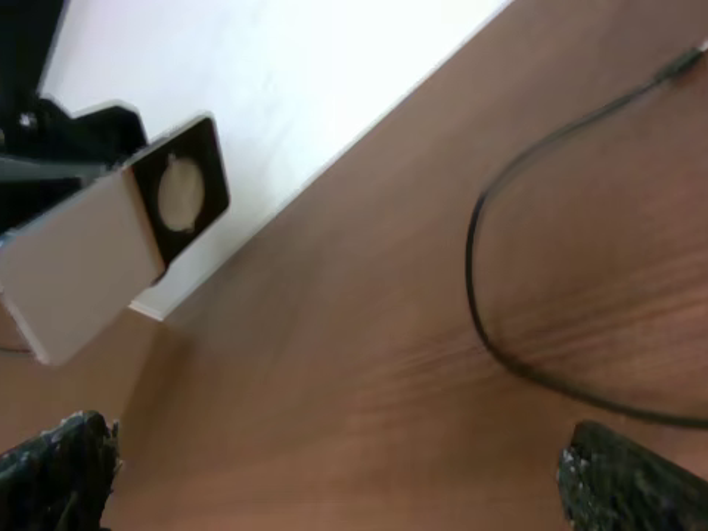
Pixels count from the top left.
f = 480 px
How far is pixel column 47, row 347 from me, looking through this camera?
Around 21.2 centimeters.

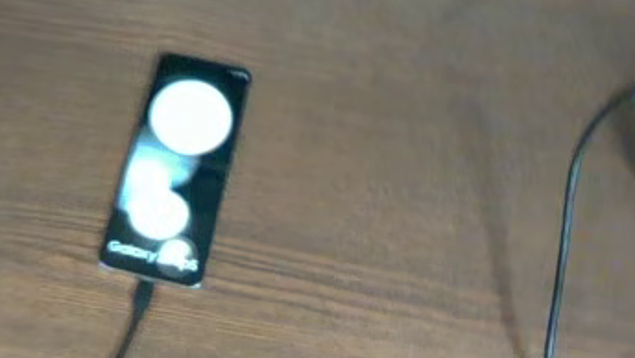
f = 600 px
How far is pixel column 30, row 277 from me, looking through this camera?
Around 36.7 centimeters.

